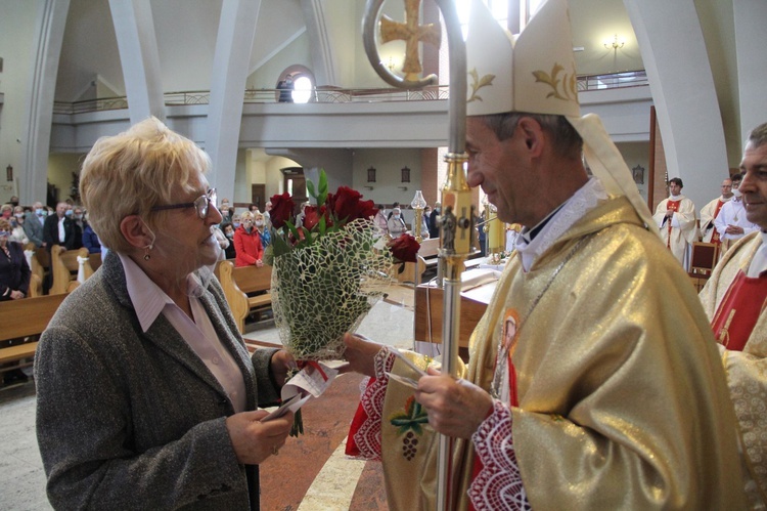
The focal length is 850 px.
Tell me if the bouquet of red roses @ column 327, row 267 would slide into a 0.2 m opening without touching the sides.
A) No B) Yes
A) No

